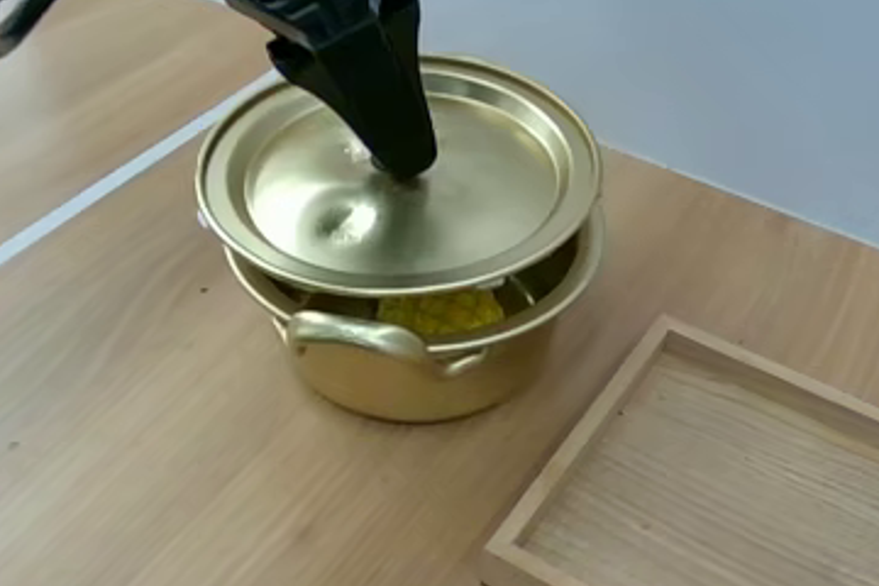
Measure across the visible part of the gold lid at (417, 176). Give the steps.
Actual size ~ 16.6 cm
Endpoints: (204, 215), (594, 145)
Size in pixels = sqrt((594 - 204)**2 + (215 - 145)**2) = 396 px
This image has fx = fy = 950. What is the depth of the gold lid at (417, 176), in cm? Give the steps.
Distance = focal length * actual size / size in pixels = 950 * 16.6 / 396 = 39.8 cm
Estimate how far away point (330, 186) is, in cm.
38.9
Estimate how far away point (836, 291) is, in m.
0.508
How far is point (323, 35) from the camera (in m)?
0.310
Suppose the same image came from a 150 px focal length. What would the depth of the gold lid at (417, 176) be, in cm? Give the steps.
Distance = focal length * actual size / size in pixels = 150 * 16.6 / 396 = 6.3 cm
